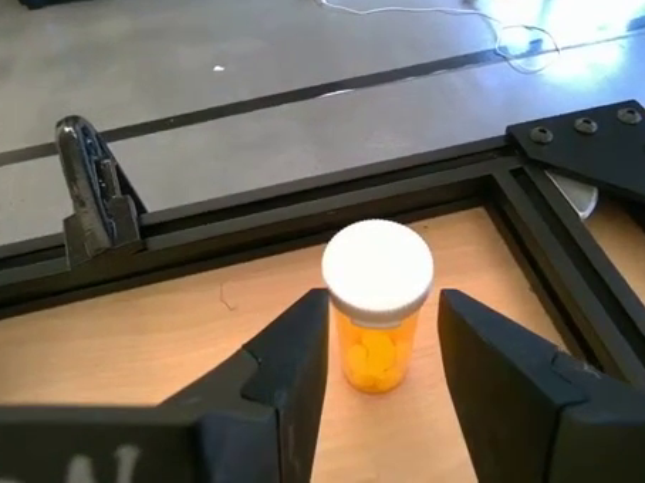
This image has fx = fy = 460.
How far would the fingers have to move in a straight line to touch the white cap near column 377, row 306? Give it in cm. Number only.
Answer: 1.1
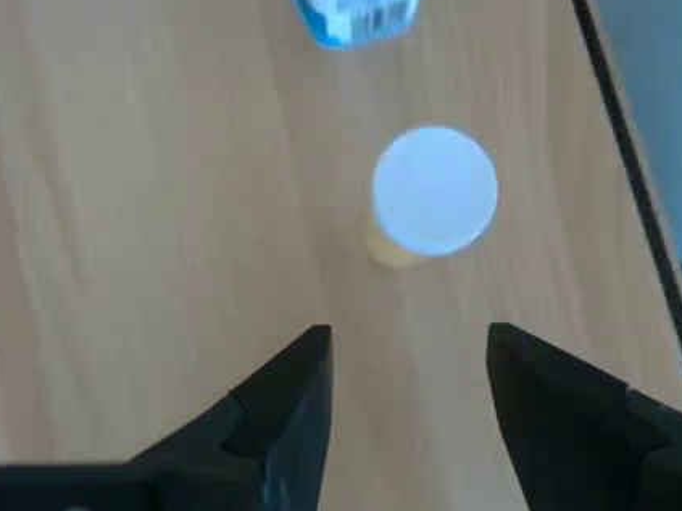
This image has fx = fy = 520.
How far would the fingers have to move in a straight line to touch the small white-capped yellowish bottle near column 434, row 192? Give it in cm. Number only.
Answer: 3.3
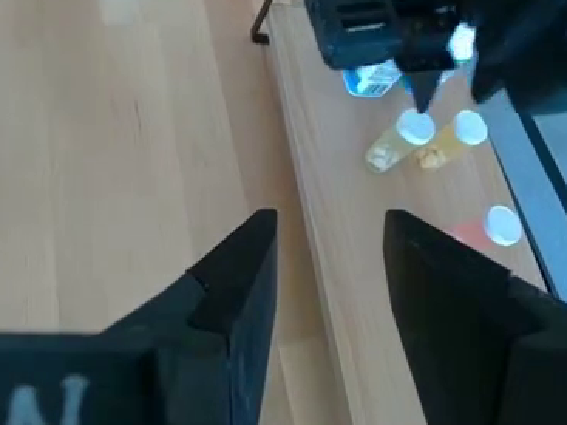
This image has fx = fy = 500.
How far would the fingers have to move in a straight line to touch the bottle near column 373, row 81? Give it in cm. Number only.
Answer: 31.2
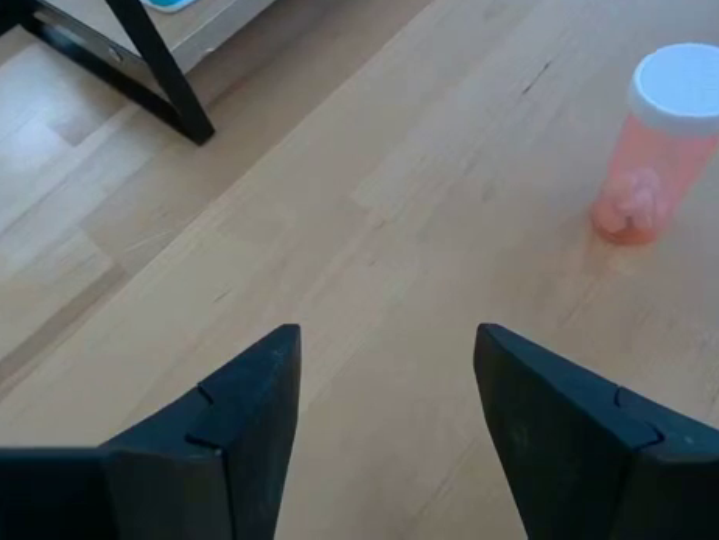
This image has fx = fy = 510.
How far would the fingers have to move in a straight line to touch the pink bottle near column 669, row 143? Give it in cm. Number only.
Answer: 9.9
